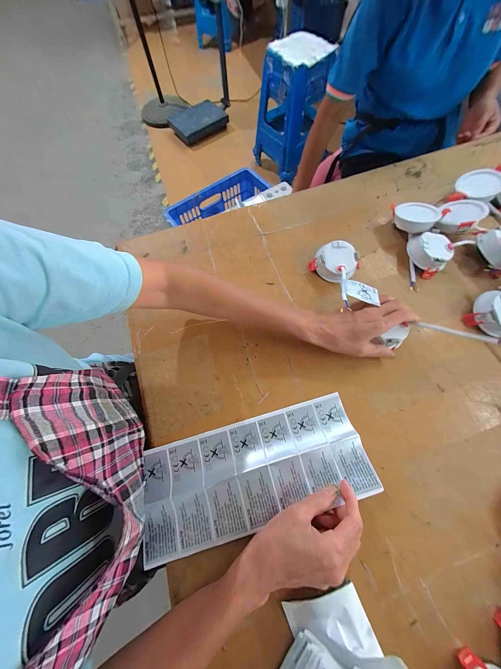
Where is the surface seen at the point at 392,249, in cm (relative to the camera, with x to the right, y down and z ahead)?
(26.4, -15.8, 41.4)

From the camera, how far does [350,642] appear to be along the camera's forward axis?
22.2 cm

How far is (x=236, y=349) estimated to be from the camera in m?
0.357

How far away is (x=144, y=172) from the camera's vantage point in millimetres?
1880

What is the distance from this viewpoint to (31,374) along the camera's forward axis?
171 millimetres

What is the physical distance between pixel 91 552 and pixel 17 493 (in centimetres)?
7.9

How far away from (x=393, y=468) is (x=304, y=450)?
119mm

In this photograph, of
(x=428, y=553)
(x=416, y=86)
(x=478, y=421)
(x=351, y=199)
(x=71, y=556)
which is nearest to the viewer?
(x=71, y=556)

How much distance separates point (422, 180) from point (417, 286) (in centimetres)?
27.7

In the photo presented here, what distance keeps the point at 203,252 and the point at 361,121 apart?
731mm

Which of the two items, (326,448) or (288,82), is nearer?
(326,448)

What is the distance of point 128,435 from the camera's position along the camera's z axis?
259 mm

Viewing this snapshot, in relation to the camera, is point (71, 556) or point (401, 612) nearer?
point (71, 556)

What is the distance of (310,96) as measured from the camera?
4.076 ft

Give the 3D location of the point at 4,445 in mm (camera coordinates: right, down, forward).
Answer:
(-175, 79, 157)

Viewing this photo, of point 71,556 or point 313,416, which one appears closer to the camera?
point 71,556

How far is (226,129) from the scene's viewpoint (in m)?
1.962

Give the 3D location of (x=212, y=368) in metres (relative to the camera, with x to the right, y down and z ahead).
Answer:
(-0.059, 0.053, 0.347)

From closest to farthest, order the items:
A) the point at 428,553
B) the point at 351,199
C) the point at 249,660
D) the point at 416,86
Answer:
the point at 249,660 → the point at 428,553 → the point at 351,199 → the point at 416,86

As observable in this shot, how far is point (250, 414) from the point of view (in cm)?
32.1

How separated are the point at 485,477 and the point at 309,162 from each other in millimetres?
964

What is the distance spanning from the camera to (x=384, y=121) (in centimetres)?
63.8

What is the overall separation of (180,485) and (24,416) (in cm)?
19.7
